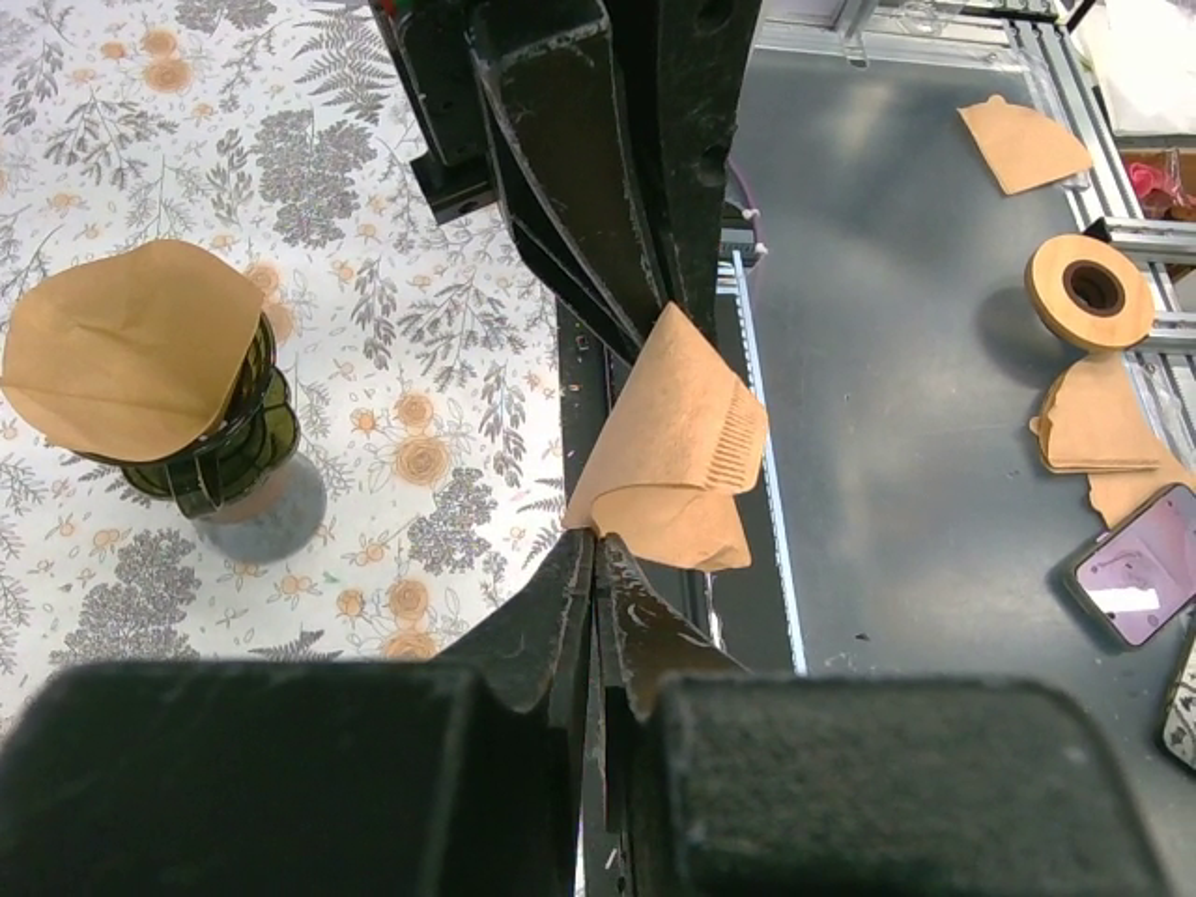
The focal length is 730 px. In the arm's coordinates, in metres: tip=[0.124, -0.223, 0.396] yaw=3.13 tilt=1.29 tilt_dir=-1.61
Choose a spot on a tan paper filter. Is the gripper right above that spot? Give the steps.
Tan paper filter: pixel (679, 449)
Going straight down, the gripper lands at: (520, 713)
Error right in the picture ≈ 0.016 m
Error up in the picture ≈ 0.018 m
Picture right, in the arm's axes = (cos(yaw), sin(yaw)) = (cos(3.13), sin(3.13)) = (-1.000, 0.012)
Picture up, in the arm's axes = (-sin(yaw), cos(yaw)) = (-0.012, -1.000)
Move = error right * picture right + error up * picture up = 0.016 * (-1.000, 0.012) + 0.018 * (-0.012, -1.000) = (-0.016, -0.018) m
New position = tip + move = (0.124, -0.223) + (-0.016, -0.018) = (0.108, -0.241) m
Length of the move = sqrt((-0.016)^2 + (-0.018)^2) = 0.024 m
Lined up (within 0.02 m)? 0.024 >= 0.02, so no
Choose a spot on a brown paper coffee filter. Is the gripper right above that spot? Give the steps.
Brown paper coffee filter: pixel (126, 346)
Going straight down, the gripper lands at: (520, 713)
Error right in the picture ≈ -0.213 m
Error up in the picture ≈ 0.150 m
Picture right, in the arm's axes = (cos(yaw), sin(yaw)) = (cos(3.13), sin(3.13)) = (-1.000, 0.012)
Picture up, in the arm's axes = (-sin(yaw), cos(yaw)) = (-0.012, -1.000)
Move = error right * picture right + error up * picture up = -0.213 * (-1.000, 0.012) + 0.150 * (-0.012, -1.000) = (0.211, -0.153) m
New position = tip + move = (0.124, -0.223) + (0.211, -0.153) = (0.335, -0.376) m
Length of the move = sqrt(0.211^2 + (-0.153)^2) = 0.261 m
Lined up (within 0.02 m)? 0.261 >= 0.02, so no
